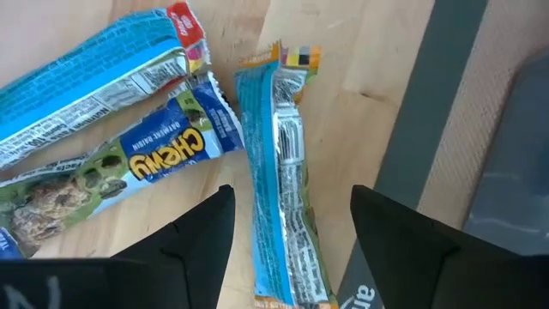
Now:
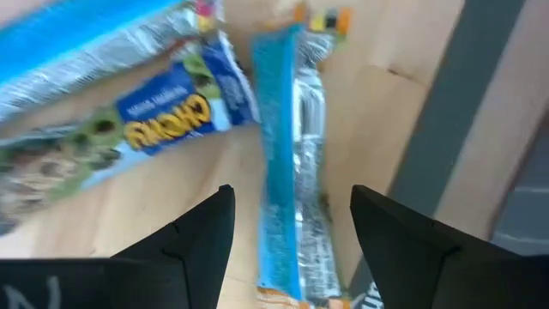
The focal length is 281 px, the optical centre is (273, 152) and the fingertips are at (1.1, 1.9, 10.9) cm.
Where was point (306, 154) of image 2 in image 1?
[288, 177]
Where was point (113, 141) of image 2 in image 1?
[120, 172]
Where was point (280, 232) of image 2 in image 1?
[269, 246]
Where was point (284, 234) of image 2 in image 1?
[273, 247]
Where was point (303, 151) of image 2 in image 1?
[285, 174]
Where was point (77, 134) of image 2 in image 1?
[88, 168]
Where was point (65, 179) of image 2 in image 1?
[79, 208]
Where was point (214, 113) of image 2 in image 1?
[206, 143]
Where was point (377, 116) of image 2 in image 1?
[354, 135]
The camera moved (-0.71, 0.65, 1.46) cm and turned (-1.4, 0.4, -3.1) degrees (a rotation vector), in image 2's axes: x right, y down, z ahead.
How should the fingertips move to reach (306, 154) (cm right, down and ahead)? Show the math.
In image 1: (288, 177)
Lens distortion: small
With the camera's turn undone = (288, 177) rotated by (1.4, -0.4, 3.1) degrees = (285, 171)
Disparity in x = 285 - 306 = -21 px
Pixels from centre = 285 - 273 = 12 px
Depth = (focal length * move right - pixels from centre * move ahead) / disparity = (281 * (-0.71) - 12 * 1.46) / (-21) = (-199.51 - 17.52) / (-21) = -217.03 / (-21) = 10.3 cm
Right of the camera = (x - centre x) * depth / focal length = (306 - 273) * 10.3 / 281 = 1.2 cm
Down from the camera = (y - centre y) * depth / focal length = (154 - 152) * 10.3 / 281 = 0.1 cm
From the fingertips = (right, down, depth) - fingertips = (1.2, 0.1, 10.3) - (1.1, 1.9, 10.9) = (0.1, -1.8, -0.6) cm
Between the fingers? no
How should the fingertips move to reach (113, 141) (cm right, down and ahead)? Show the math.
In image 1: (120, 172)
Lens distortion: small
With the camera's turn undone = (120, 172) rotated by (1.4, -0.4, 3.1) degrees = (117, 157)
Disparity in y = 157 - 141 = 16 px
Pixels from centre = 157 - 152 = 5 px
Depth = (focal length * move down - pixels from centre * move ahead) / disparity = (281 * 0.65 - 5 * 1.46) / 16 = (182.65 - 7.3) / 16 = 175.35 / 16 = 11.0 cm
Right of the camera = (x - centre x) * depth / focal length = (113 - 273) * 11.0 / 281 = -6.3 cm
Down from the camera = (y - centre y) * depth / focal length = (141 - 152) * 11.0 / 281 = -0.4 cm
From the fingertips = (right, down, depth) - fingertips = (-6.3, -0.4, 11.0) - (1.1, 1.9, 10.9) = (-7.4, -2.3, 0.1) cm
Between the fingers? no
